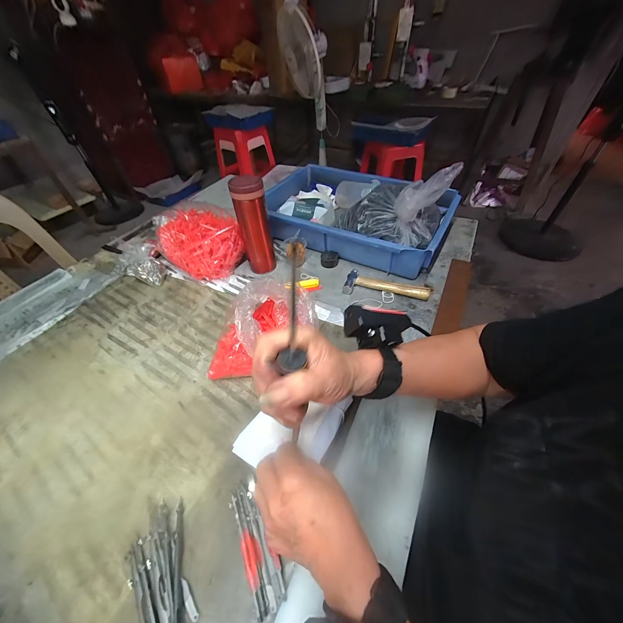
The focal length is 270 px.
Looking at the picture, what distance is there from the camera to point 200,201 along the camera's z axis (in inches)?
38.60

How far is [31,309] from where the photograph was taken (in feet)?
1.727

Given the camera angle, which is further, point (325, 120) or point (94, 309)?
point (325, 120)

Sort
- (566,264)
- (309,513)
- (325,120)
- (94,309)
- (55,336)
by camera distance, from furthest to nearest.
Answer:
(325,120) > (566,264) > (94,309) > (55,336) > (309,513)

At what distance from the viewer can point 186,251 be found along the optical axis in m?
0.541

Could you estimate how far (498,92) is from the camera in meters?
1.650

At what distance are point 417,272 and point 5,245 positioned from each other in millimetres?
2351

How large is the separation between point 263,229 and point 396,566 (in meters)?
0.520

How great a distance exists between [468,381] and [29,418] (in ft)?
1.917

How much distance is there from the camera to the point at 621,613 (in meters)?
0.131

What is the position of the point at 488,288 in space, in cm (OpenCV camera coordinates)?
(92.2, -12.2, 139.0)

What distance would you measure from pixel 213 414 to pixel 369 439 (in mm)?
214

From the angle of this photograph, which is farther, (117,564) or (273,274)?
(273,274)

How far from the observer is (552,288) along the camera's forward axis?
138.2 cm

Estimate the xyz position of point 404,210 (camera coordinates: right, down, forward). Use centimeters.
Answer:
(16.4, -17.9, 47.0)

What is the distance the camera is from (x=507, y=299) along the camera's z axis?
133.6 cm

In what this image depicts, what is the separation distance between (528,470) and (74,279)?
80.5 centimetres

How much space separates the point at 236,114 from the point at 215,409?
7.082 feet

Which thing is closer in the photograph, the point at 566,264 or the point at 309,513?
the point at 309,513

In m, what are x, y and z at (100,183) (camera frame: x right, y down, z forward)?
(-1.704, -1.037, 2.158)

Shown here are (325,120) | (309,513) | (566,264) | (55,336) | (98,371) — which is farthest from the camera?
(325,120)

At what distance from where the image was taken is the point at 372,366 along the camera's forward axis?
251mm

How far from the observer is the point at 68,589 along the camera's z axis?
10.32 inches
